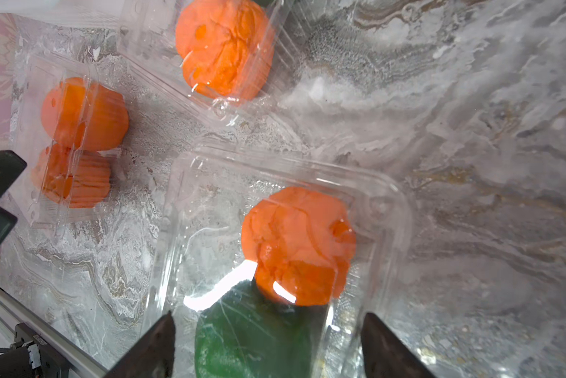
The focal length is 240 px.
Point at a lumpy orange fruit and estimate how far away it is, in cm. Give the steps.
Location: (224, 28)
Edges: (175, 40), (273, 49)
Apparent size = √((273 − 175)² + (49 − 40)²) = 98 px
True size ≈ 6.8 cm
Depth = focal length × true size ÷ apparent size = 240 × 6.8 ÷ 98 = 16.7 cm
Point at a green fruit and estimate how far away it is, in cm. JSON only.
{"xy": [238, 337], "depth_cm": 12.4}
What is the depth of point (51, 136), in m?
0.248
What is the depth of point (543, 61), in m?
0.118
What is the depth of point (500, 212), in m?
0.123
